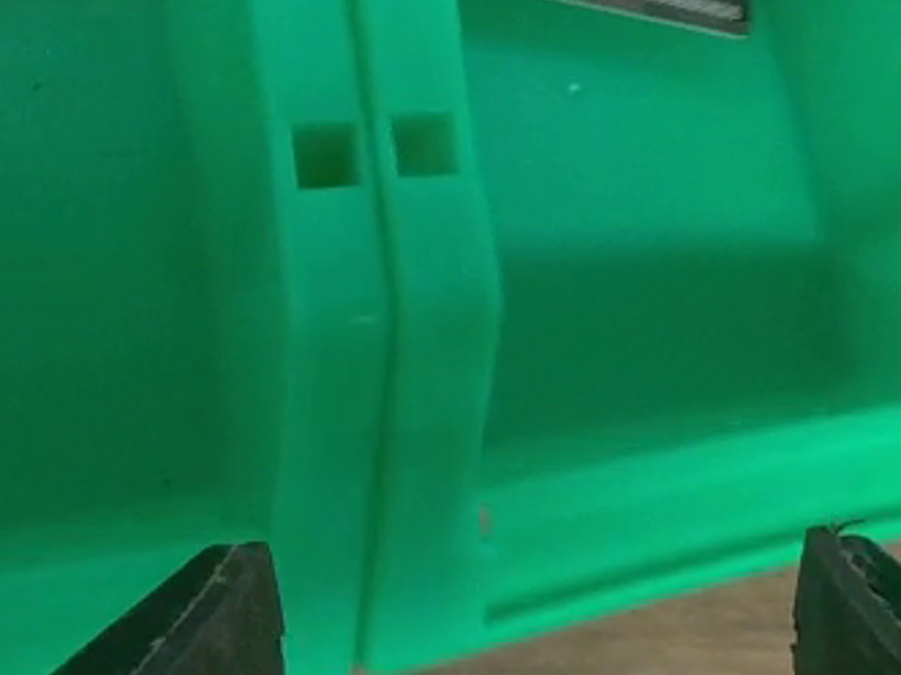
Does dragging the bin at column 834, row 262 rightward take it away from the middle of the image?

Yes

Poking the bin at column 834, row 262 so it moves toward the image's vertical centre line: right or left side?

Right

